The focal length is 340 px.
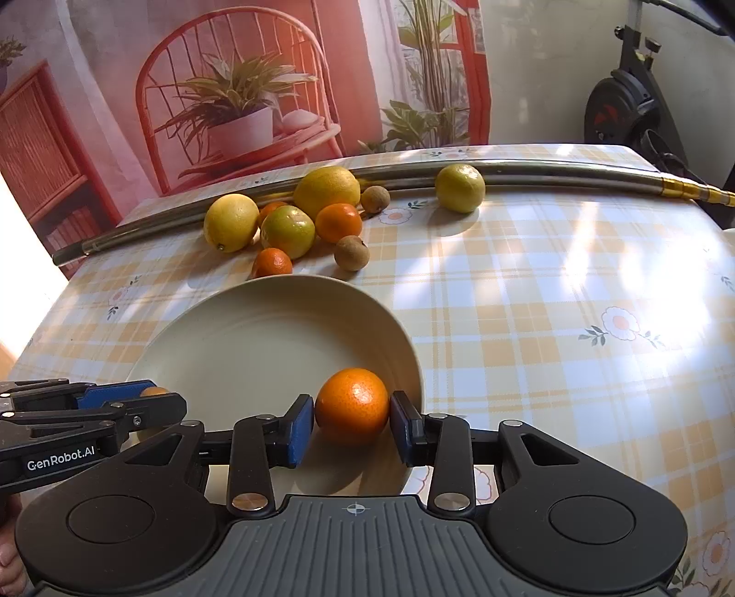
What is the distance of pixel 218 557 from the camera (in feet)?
0.137

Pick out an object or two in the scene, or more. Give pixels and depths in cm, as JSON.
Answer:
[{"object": "mandarin", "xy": [352, 404], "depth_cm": 13.2}, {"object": "metal pole", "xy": [528, 168], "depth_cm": 29.2}, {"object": "checked counter", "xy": [551, 298], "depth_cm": 20.8}]

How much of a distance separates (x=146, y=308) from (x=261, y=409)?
195mm

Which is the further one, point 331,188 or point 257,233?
point 257,233

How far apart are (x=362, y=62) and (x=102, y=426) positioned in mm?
819

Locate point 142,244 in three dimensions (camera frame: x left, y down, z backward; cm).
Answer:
(29.5, -10.8, -41.0)

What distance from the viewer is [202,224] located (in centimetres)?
39.7

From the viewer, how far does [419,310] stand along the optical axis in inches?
8.95

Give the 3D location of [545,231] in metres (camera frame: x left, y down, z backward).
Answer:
(-0.166, -0.077, -0.256)

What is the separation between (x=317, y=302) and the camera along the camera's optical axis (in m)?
0.225

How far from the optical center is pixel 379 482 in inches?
5.56

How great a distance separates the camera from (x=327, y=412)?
0.134m

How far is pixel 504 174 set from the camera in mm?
301

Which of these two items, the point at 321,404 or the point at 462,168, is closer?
the point at 321,404

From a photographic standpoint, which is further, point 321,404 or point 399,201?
point 399,201

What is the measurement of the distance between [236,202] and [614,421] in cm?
34.2

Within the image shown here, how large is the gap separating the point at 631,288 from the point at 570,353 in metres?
0.092

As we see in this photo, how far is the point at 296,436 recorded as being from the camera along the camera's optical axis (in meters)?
0.102
